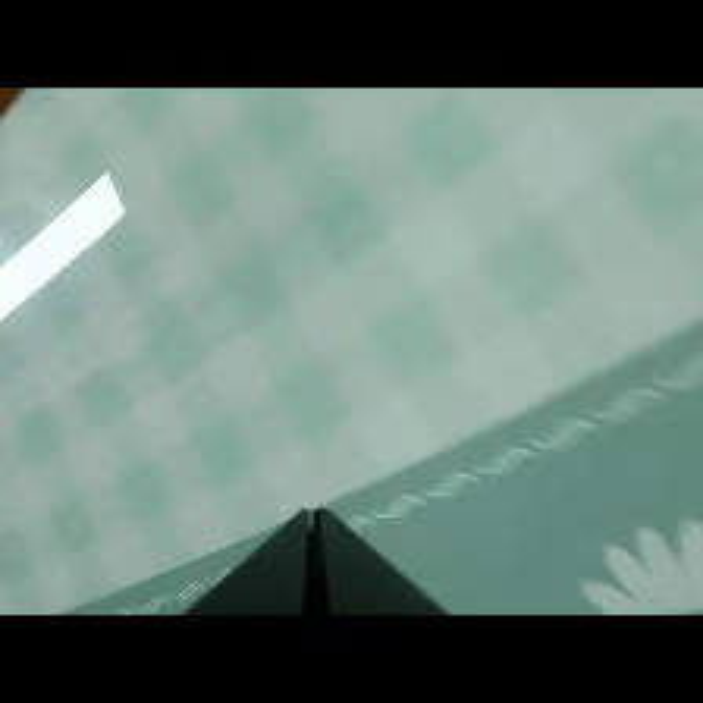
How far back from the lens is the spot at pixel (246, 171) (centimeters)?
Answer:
48.5 cm
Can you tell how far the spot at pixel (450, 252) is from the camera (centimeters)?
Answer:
42.1 cm
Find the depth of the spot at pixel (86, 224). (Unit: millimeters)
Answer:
552 mm
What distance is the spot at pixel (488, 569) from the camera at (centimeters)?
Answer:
40.8 cm
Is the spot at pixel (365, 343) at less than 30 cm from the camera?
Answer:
nope
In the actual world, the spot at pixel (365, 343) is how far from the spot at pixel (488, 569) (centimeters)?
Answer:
15.2 cm
